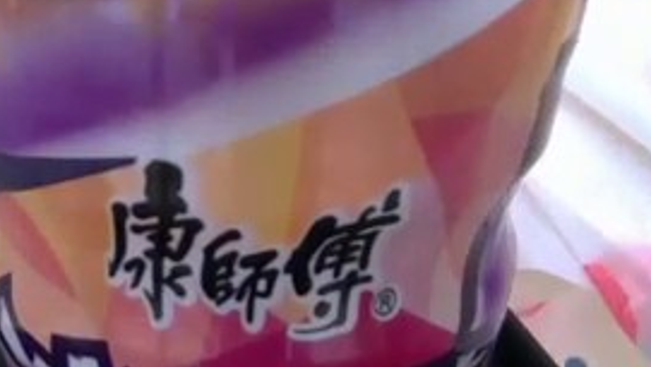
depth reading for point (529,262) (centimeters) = 21.2
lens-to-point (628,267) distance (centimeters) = 20.5
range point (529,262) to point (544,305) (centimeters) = 1.1
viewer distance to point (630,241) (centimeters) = 20.6
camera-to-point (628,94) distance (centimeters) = 20.7
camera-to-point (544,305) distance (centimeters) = 21.1
